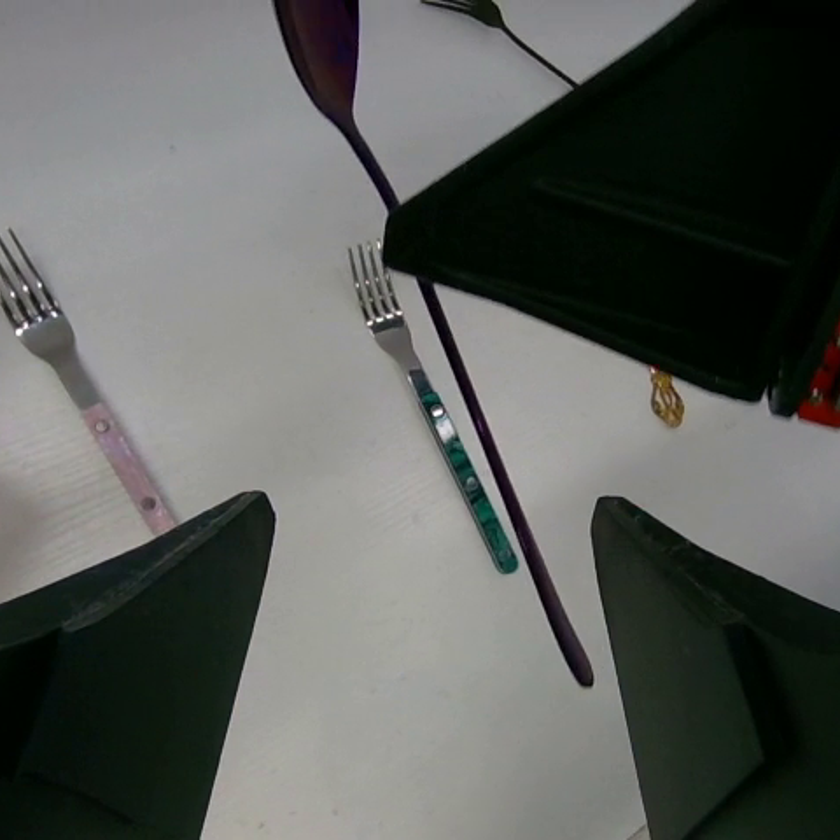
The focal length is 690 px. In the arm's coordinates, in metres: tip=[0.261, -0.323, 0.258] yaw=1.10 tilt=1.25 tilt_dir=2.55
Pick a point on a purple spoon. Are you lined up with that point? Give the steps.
Purple spoon: at (317, 27)
Spot straight below the gripper: (289, 603)
Offset right in the picture ≈ -0.038 m, after correcting for the viewing angle (in raw pixels, the point is right of the landing spot)
Offset up in the picture ≈ 0.078 m
Picture right, in the arm's axes = (cos(yaw), sin(yaw)) = (cos(1.10), sin(1.10)) = (0.454, 0.891)
Picture up, in the arm's axes = (-sin(yaw), cos(yaw)) = (-0.891, 0.454)
Move = offset right × picture right + offset up × picture up = -0.038 × (0.454, 0.891) + 0.078 × (-0.891, 0.454) = (-0.087, 0.002) m
Target = tip + move = (0.261, -0.323) + (-0.087, 0.002) = (0.174, -0.321) m
Distance to move = √((-0.087)² + 0.002²) = 0.087 m
Lined up (within 0.02 m)? 0.087 ≥ 0.02, so no
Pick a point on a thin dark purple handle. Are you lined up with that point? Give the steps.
Thin dark purple handle: at (571, 646)
Spot straight below the gripper: (289, 603)
Offset right in the picture ≈ 0.162 m
Offset up in the picture ≈ -0.019 m
Picture right, in the arm's axes = (cos(yaw), sin(yaw)) = (cos(1.10), sin(1.10)) = (0.454, 0.891)
Picture up, in the arm's axes = (-sin(yaw), cos(yaw)) = (-0.891, 0.454)
Move = offset right × picture right + offset up × picture up = 0.162 × (0.454, 0.891) + (-0.019) × (-0.891, 0.454) = (0.090, 0.136) m
Target = tip + move = (0.261, -0.323) + (0.090, 0.136) = (0.351, -0.187) m
Distance to move = √(0.090² + 0.136²) = 0.163 m
Lined up (within 0.02 m)? 0.163 ≥ 0.02, so no
